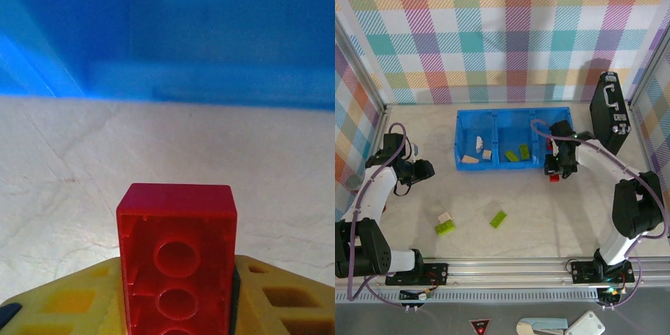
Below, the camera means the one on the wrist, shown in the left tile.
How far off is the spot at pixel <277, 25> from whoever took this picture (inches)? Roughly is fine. 6
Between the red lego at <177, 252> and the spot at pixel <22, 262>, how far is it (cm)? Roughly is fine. 18
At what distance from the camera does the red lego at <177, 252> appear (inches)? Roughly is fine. 3
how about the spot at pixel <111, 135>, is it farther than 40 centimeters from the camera No
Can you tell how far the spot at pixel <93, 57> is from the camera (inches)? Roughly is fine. 5
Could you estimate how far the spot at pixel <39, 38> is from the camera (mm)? 85
